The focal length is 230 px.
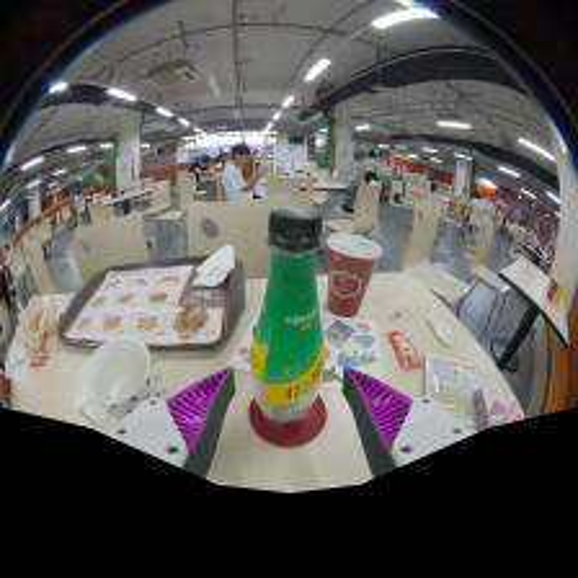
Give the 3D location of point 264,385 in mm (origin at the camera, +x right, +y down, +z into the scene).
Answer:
(-18, 67, 143)

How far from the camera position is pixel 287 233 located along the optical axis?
101mm

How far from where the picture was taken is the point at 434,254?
9.077ft

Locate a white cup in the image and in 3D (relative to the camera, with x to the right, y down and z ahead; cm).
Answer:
[117, 378], at (-21.2, 11.1, 19.5)

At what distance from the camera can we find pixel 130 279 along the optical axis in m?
0.433

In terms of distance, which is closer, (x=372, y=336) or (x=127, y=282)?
(x=372, y=336)

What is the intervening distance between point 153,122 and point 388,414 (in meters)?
7.563

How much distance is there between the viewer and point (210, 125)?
5.608 metres

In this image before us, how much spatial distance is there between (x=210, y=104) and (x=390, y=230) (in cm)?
576.0

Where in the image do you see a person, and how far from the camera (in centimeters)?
(241, 176), 209.5 centimeters

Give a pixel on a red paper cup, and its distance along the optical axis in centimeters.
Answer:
(352, 272), 33.0 centimeters

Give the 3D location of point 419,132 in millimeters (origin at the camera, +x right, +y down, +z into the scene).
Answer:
(4045, -4860, 4843)

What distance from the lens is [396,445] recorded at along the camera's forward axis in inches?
2.39

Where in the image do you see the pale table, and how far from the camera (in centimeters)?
(310, 465), 17.4 centimeters

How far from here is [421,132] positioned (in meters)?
4.770

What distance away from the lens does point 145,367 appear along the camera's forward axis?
0.658ft

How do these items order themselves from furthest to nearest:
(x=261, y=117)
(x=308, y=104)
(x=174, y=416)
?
(x=261, y=117) → (x=308, y=104) → (x=174, y=416)

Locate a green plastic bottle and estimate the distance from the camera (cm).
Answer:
(287, 305), 12.0 cm

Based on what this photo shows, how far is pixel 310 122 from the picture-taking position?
6033 millimetres

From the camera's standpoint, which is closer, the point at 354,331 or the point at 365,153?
the point at 354,331

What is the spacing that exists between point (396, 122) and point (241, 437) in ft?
24.365

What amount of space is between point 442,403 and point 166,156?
8.026 meters

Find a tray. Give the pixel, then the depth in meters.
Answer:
(143, 305), 0.362 meters
